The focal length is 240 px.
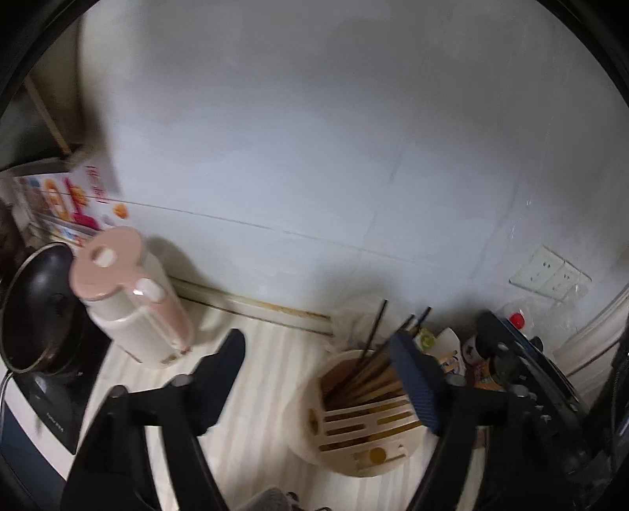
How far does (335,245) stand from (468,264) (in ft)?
0.641

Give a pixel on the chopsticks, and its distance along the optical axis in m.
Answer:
[373, 373], 0.236 m

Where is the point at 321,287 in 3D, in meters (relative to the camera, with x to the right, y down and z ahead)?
(0.007, 0.033, 0.380)

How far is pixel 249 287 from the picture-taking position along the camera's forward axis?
0.412 m

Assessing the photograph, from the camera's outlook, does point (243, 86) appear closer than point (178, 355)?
Yes

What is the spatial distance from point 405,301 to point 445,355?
11.5 centimetres

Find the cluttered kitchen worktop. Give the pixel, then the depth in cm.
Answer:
(251, 393), 36.5 cm

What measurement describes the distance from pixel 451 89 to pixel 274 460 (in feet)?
1.741

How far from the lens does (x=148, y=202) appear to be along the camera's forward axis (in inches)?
11.32

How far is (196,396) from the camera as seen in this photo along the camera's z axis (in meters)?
0.068

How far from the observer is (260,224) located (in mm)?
300

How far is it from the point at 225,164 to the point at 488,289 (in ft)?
1.407

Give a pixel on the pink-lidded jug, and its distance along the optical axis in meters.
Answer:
(129,298), 0.225 meters

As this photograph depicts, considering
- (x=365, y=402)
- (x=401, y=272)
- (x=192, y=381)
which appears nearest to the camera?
(x=192, y=381)

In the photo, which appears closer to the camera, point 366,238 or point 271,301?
point 366,238

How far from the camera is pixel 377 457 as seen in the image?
174 millimetres

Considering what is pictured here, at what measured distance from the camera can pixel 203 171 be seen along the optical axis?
0.245m

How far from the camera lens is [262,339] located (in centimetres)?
43.8

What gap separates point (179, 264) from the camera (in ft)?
1.298

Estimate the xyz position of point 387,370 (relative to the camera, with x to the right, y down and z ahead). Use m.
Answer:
(0.078, 0.115, 0.241)
